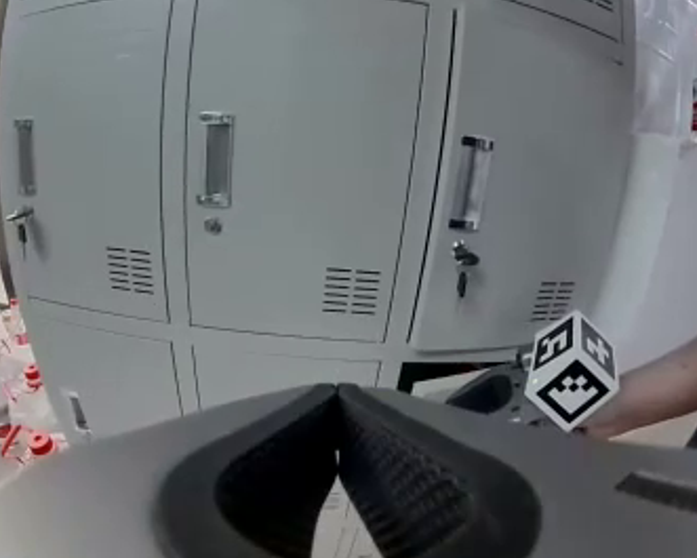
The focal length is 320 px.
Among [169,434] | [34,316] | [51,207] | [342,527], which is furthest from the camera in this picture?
[342,527]

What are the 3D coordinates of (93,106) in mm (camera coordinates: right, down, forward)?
(-311, -202, 282)

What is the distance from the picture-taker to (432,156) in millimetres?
341

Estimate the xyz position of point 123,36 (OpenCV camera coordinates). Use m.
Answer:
(-0.264, -0.278, 0.254)

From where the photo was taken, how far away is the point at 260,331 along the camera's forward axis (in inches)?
16.23

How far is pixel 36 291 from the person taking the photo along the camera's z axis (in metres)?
0.368

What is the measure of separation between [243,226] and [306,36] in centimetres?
22.8

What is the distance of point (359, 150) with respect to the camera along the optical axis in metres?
0.333

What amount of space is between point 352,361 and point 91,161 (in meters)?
0.434

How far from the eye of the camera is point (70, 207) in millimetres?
327

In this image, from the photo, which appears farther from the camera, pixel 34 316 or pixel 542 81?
pixel 34 316

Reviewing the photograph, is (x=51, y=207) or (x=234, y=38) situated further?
(x=51, y=207)

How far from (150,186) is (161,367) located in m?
0.267

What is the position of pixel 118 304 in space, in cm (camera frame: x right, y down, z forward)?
(-31.8, 4.4, 38.5)

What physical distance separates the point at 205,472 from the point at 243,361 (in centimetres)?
40.0

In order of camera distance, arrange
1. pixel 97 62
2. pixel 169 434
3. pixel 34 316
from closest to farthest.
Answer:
pixel 169 434 → pixel 97 62 → pixel 34 316

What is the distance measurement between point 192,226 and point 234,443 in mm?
342

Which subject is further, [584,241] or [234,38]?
[584,241]

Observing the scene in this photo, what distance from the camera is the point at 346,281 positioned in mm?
392

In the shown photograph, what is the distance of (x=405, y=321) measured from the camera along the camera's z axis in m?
0.420

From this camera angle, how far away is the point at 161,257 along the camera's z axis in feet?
1.193

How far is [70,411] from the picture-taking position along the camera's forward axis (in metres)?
0.462

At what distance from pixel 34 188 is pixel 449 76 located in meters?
0.562
